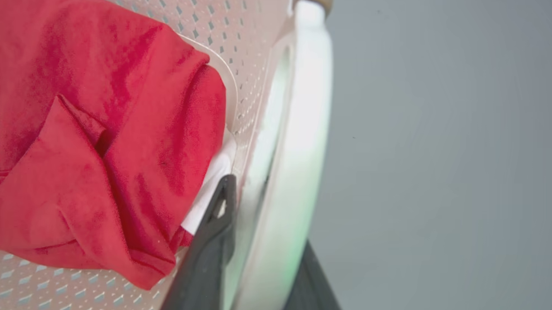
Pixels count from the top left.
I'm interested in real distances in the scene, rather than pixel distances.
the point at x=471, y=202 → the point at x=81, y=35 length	0.485 m.
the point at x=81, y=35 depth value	0.180 m.
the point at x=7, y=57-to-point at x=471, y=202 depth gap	0.230 m.
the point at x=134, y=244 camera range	0.173 m.
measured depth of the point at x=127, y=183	0.171 m.
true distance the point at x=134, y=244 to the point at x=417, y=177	0.369 m.
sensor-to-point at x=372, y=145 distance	0.403 m.
